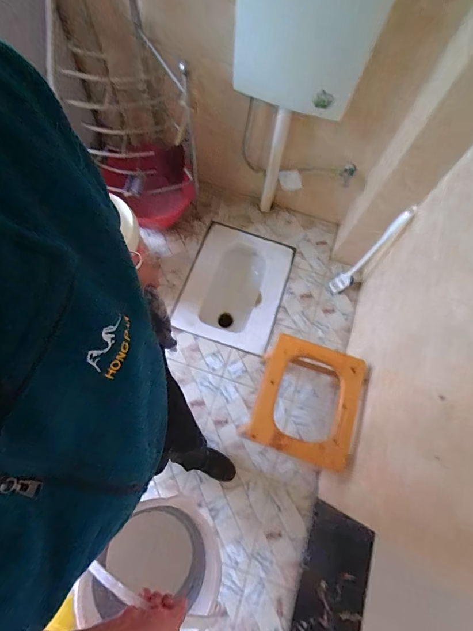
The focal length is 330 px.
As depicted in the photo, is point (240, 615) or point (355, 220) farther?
point (355, 220)

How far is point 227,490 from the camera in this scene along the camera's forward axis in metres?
1.22

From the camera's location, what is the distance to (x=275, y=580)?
1.11m

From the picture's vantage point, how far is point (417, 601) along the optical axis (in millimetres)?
1292

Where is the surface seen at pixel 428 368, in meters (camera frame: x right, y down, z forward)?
(0.445, 0.122, 0.760)

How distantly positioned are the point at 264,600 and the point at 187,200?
58.98 inches

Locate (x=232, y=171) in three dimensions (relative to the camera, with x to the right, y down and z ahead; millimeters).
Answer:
(-17, -656, 1490)

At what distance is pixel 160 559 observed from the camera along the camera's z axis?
2.399ft

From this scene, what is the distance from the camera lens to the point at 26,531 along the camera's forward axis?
0.19m

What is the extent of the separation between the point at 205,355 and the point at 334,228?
83.8 centimetres

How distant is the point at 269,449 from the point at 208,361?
16.48 inches

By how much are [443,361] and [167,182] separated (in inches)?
45.13

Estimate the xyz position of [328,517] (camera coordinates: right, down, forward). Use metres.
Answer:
(0.323, 0.709, 1.151)

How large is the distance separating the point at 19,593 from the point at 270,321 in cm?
133.2

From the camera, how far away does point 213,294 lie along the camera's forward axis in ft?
5.47

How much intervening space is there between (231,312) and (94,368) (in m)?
1.43

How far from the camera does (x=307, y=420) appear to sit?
4.222 ft

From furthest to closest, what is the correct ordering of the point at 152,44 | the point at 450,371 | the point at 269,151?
the point at 269,151, the point at 152,44, the point at 450,371

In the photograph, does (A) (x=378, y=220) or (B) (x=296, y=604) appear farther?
(A) (x=378, y=220)

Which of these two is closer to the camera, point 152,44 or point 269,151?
point 152,44

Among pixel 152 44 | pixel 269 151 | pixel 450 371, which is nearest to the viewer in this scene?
pixel 450 371

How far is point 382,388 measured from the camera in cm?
92.7

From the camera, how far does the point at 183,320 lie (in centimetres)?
145.0
